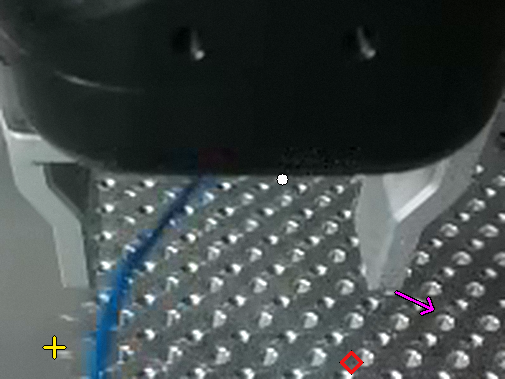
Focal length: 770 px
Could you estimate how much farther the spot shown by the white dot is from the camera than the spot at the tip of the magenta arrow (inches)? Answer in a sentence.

The difference in camera distance, the spot shown by the white dot minus the spot at the tip of the magenta arrow, is 2.4in.

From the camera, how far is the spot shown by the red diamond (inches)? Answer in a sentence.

The camera's distance to the spot shown by the red diamond comes out to 12.6in.

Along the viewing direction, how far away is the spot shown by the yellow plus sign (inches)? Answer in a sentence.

The camera is separated from the spot shown by the yellow plus sign by 12.1in.

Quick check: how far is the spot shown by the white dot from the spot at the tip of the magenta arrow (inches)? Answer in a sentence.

The vector from the spot shown by the white dot to the spot at the tip of the magenta arrow has a length of 4.1in.

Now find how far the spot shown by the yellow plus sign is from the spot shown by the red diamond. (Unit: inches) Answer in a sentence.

The 3D distance between the spot shown by the red diamond and the spot shown by the yellow plus sign comes to 4.8in.

